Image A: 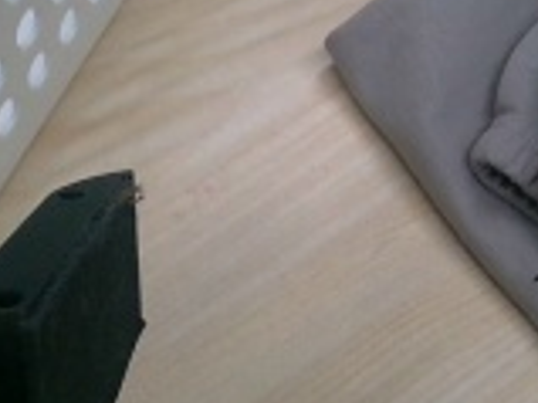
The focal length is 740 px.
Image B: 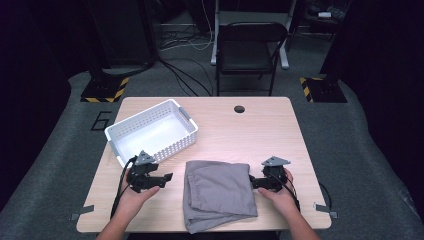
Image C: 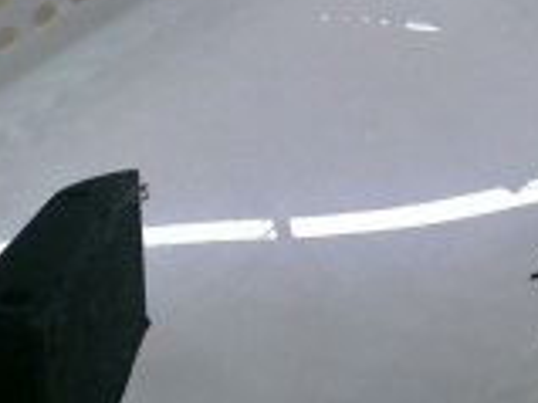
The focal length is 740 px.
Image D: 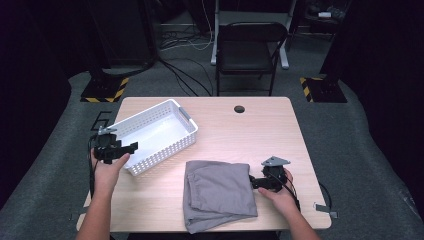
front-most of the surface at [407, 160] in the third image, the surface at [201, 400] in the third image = The surface at [201, 400] in the third image
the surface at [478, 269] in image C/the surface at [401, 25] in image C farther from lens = The surface at [401, 25] in image C
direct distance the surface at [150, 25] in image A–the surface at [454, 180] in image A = 9.9 centimetres
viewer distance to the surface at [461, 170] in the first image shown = 19.2 centimetres
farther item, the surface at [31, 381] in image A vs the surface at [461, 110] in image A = The surface at [461, 110] in image A
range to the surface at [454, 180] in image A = 19.1 centimetres
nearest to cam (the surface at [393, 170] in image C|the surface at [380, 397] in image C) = The surface at [380, 397] in image C
